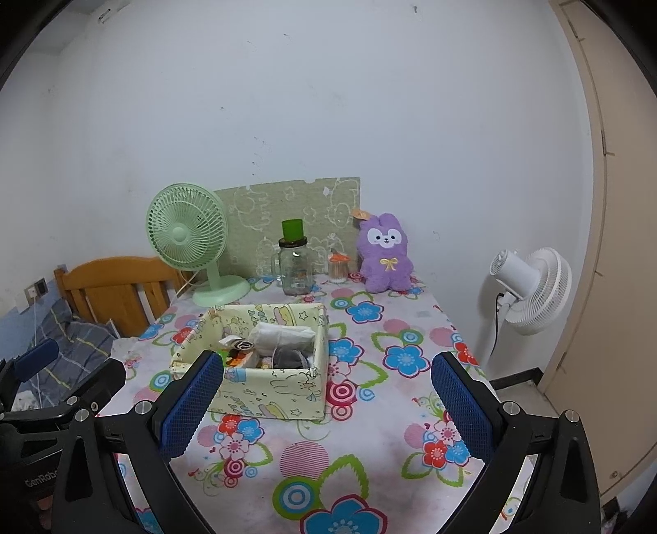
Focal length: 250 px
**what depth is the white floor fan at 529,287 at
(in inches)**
Maybe 22.4 in.

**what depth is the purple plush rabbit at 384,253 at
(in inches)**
Maybe 24.4 in.

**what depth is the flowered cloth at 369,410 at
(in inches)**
Maybe 12.2 in.

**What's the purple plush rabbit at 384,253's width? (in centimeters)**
Approximately 13.3 cm.

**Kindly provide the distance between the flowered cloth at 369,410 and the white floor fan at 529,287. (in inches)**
Approximately 24.5 in.

